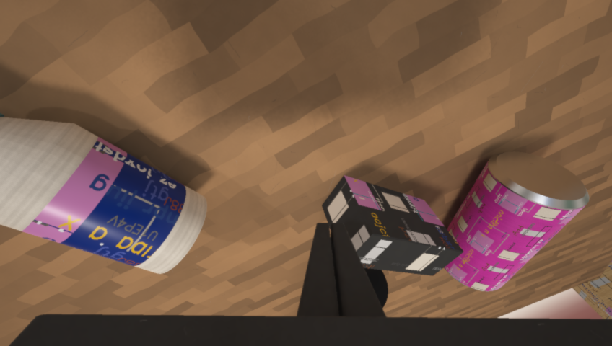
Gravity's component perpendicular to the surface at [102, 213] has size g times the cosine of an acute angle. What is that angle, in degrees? 33
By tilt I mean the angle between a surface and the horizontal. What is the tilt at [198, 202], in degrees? 86
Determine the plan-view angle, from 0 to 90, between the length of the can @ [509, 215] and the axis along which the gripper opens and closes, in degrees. 87
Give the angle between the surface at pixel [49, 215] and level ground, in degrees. 12
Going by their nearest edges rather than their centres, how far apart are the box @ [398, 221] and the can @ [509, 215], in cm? 2.6
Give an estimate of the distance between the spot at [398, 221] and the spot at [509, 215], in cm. 8.7
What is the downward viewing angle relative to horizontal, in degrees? 48
